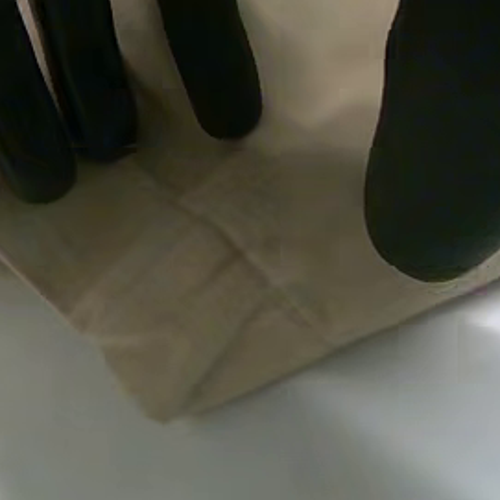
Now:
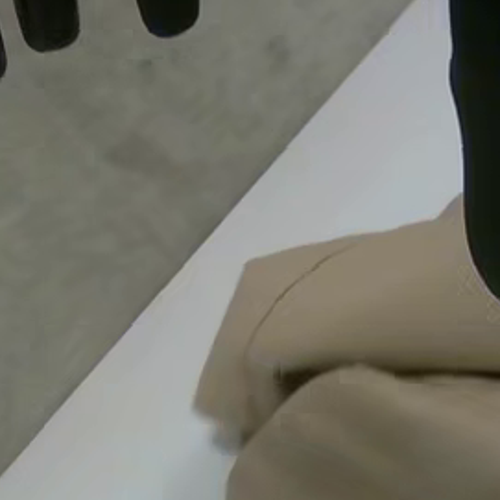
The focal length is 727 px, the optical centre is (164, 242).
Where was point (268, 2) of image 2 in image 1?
out of view
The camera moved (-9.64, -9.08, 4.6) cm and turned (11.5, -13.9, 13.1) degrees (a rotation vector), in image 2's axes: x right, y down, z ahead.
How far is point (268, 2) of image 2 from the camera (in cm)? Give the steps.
Same point in image 1: out of view, so can't triangulate
Estimated depth ~ 69.9 cm
